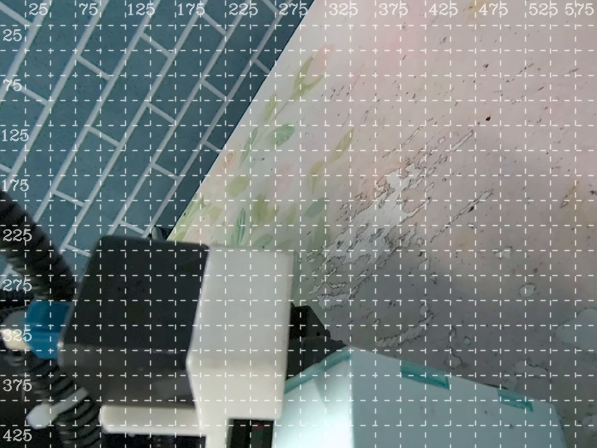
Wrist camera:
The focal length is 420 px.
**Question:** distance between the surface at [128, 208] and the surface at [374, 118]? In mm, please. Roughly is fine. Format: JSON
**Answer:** {"value_mm": 428}

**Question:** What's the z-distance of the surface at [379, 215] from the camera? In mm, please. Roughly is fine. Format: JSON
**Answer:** {"value_mm": 288}

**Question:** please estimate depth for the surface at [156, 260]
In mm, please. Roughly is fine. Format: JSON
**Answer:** {"value_mm": 97}

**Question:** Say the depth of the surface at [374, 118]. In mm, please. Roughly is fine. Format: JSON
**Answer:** {"value_mm": 343}

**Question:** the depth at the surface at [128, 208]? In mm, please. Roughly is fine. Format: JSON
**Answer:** {"value_mm": 645}

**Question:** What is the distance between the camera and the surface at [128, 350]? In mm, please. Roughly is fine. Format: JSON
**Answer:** {"value_mm": 84}

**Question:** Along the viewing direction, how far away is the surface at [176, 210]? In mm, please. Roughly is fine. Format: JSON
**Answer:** {"value_mm": 669}

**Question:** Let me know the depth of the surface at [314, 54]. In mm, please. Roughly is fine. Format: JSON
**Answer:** {"value_mm": 481}

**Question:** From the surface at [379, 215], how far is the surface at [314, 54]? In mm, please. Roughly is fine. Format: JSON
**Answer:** {"value_mm": 255}

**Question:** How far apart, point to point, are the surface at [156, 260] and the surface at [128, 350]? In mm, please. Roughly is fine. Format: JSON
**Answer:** {"value_mm": 20}

